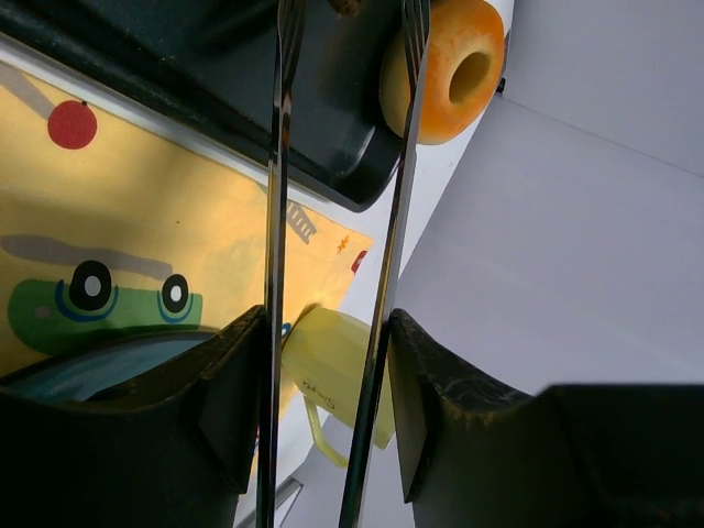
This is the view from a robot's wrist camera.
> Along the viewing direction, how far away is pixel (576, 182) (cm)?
65.9 cm
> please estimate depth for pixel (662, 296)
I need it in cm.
62.0 cm
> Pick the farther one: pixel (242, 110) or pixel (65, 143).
pixel (242, 110)
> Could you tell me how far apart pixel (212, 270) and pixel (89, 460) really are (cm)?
17.0 cm
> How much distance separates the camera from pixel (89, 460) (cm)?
5.2 cm
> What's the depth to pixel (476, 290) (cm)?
70.0 cm
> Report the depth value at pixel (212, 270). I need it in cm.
21.6 cm
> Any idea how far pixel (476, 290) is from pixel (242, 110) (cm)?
59.2 cm
